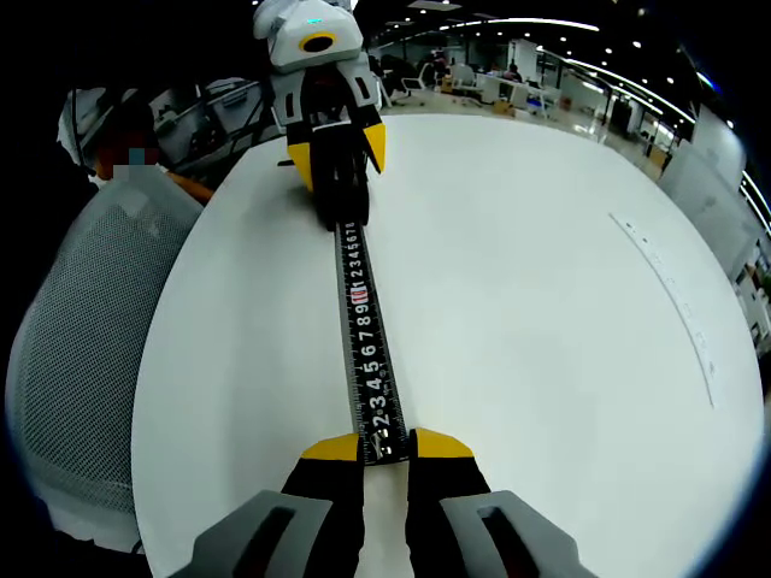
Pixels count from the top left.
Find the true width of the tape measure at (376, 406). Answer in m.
0.025
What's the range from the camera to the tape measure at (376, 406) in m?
0.124
